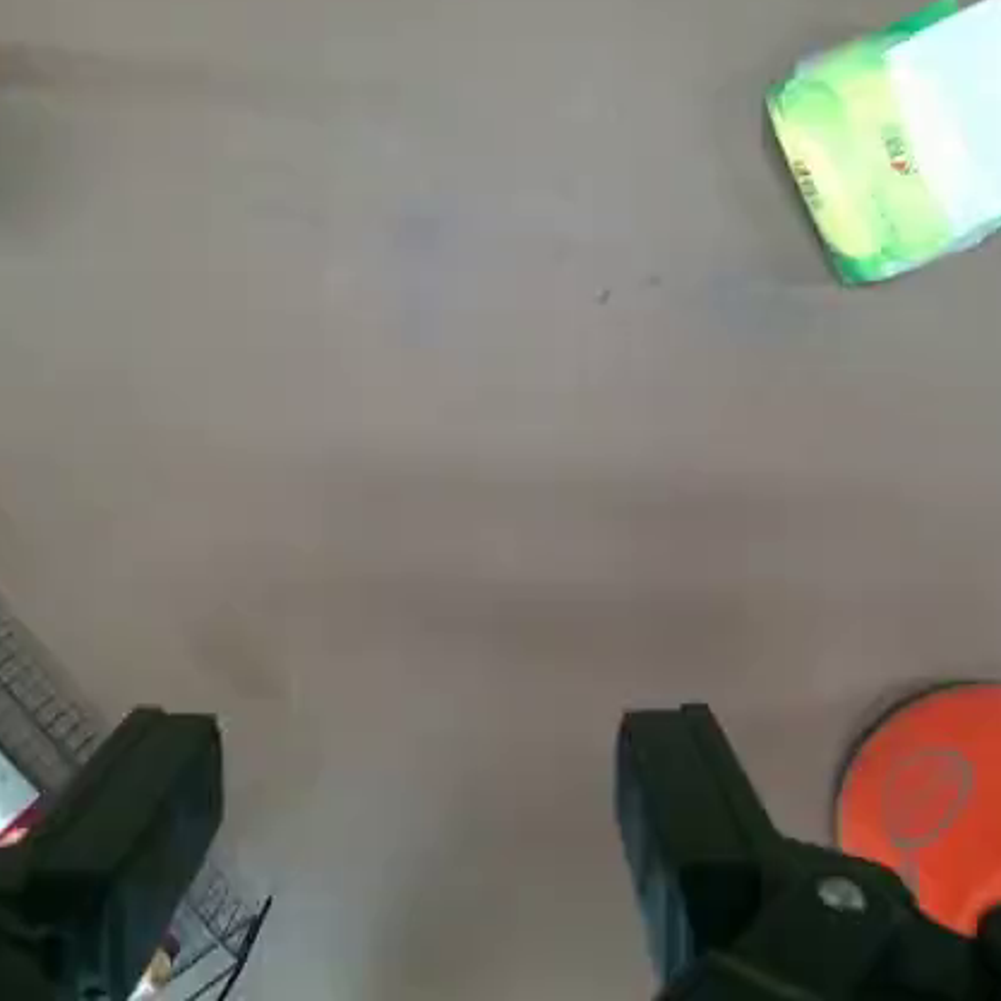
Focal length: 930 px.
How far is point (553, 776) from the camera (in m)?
0.631
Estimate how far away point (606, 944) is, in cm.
64.5
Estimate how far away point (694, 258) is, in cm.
58.4
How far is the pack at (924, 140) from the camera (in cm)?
51.1
